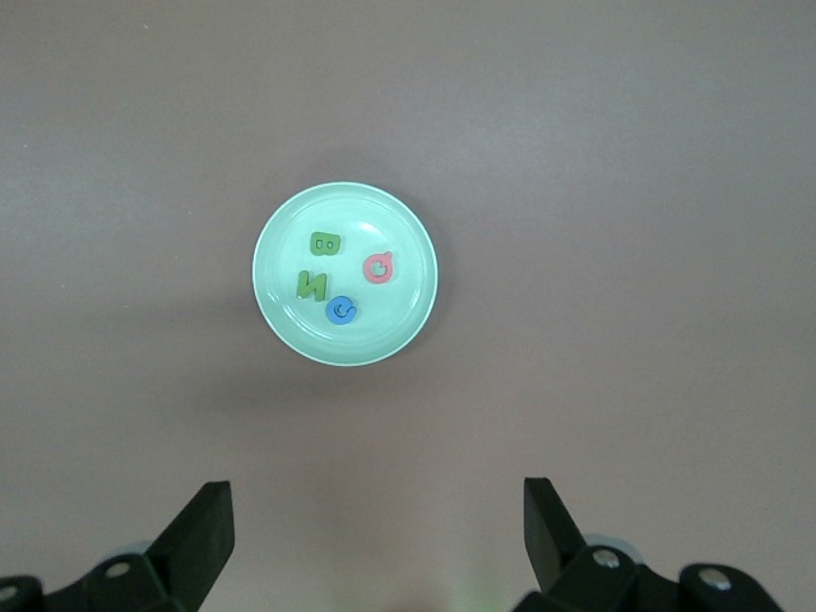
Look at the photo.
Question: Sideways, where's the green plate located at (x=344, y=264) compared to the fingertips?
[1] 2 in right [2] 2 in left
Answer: 2

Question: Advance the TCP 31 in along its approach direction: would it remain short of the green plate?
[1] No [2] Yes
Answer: 1

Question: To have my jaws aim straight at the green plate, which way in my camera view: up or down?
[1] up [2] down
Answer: 1

